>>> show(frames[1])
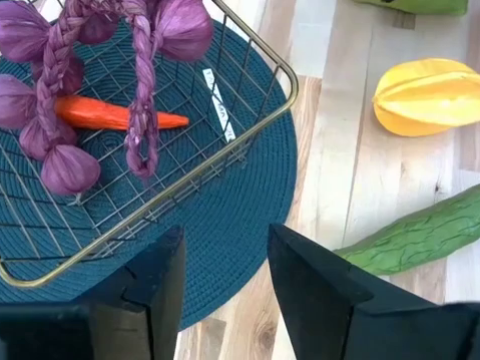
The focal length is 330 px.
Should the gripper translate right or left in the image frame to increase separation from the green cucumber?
left
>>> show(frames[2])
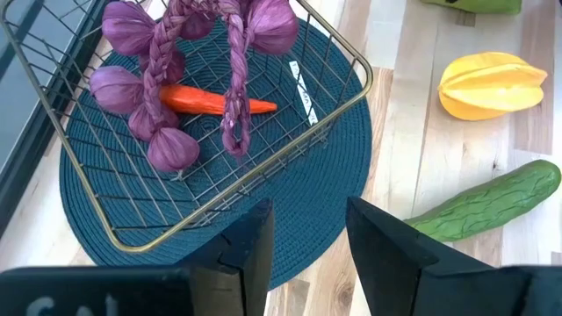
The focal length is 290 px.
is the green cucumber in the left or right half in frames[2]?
right
